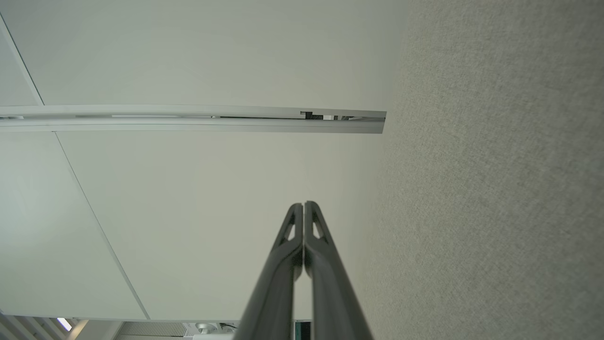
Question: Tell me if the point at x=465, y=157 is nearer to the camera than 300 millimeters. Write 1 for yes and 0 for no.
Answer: 1

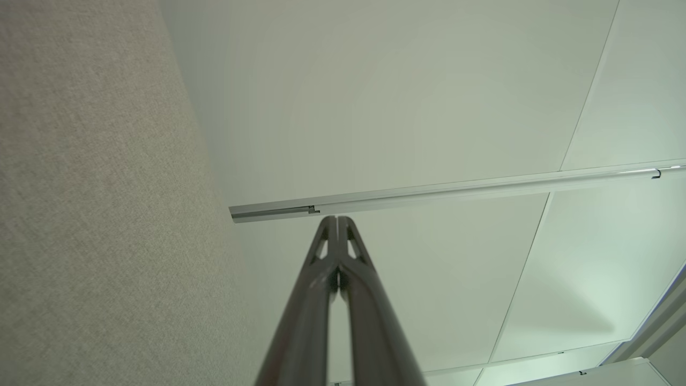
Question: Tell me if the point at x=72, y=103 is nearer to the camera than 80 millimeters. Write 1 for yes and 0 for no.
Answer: 0

